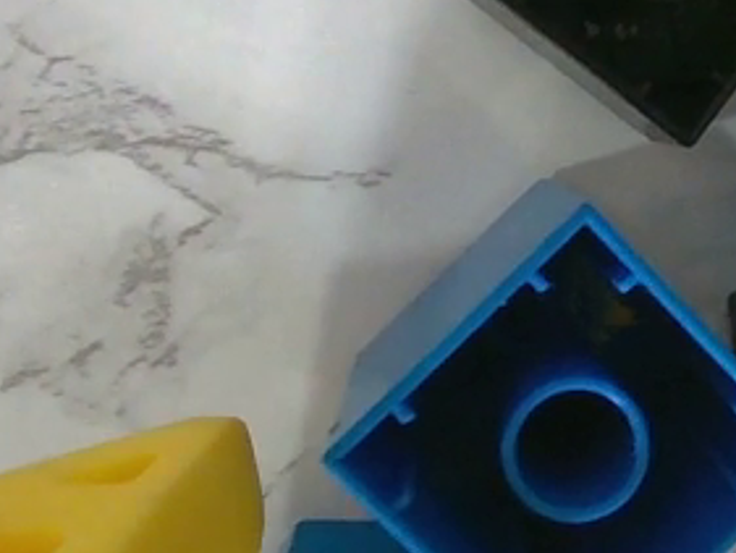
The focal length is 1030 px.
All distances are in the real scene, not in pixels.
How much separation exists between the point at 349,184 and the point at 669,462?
53 mm

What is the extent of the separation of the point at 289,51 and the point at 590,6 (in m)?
0.04

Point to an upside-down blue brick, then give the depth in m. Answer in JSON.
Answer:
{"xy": [569, 436], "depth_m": 0.102}

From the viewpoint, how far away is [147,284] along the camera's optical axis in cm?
13.3

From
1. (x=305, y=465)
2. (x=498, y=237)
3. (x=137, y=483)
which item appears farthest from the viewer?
(x=305, y=465)

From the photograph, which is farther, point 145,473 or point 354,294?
point 354,294

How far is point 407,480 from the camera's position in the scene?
9.4 cm

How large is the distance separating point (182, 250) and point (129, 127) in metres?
0.02

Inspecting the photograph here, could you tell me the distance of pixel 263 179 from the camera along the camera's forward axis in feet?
0.43

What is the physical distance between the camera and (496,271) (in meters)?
0.10

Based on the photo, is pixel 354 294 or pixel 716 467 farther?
pixel 354 294

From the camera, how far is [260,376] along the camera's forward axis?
134 mm

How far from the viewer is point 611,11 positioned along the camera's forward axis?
0.337 ft

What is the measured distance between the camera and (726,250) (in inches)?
5.03

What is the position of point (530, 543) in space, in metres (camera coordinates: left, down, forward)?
(-0.016, 0.026, 0.103)

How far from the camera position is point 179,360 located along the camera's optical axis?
13.4 centimetres

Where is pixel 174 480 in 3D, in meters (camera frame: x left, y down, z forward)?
(0.014, 0.015, 0.084)
